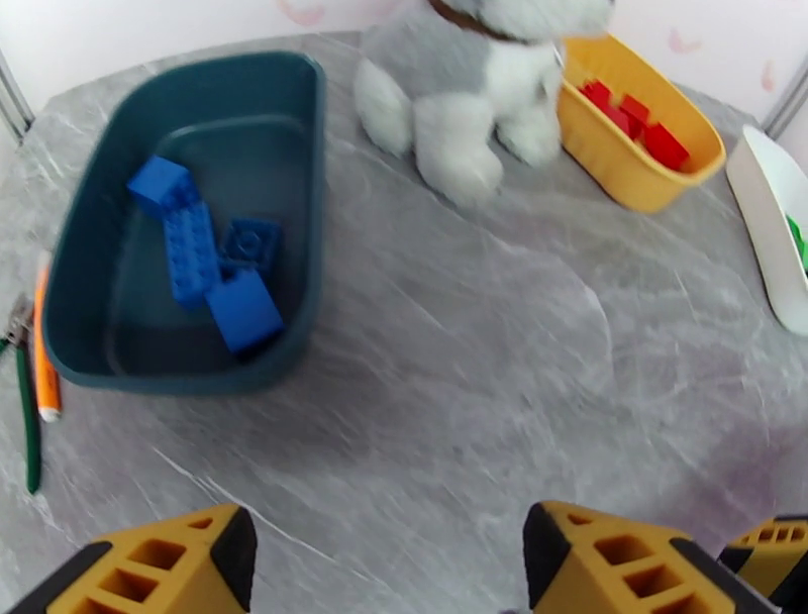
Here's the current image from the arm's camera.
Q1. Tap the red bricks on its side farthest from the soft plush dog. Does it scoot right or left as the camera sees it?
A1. Left.

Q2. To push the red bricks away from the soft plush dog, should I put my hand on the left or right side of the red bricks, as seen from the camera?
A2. Left.

